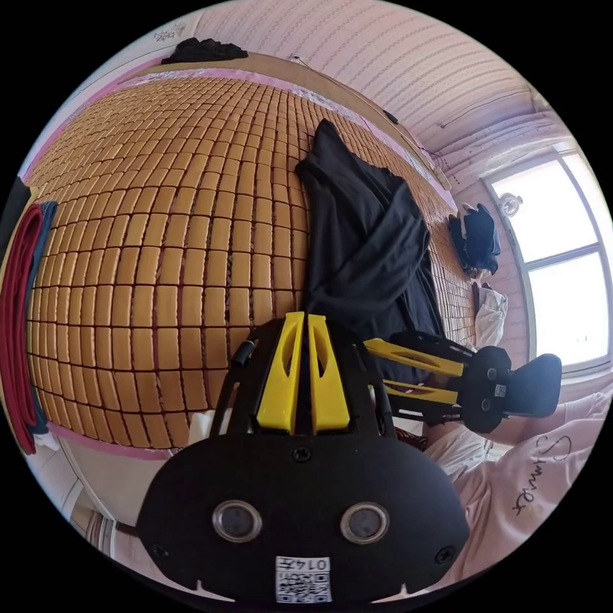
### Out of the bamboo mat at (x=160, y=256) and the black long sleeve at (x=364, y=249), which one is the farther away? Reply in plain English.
The black long sleeve is further.

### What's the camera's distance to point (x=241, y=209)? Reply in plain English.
About 7.3 in from the camera.

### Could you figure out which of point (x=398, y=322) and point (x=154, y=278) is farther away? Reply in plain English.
That's point (x=398, y=322).

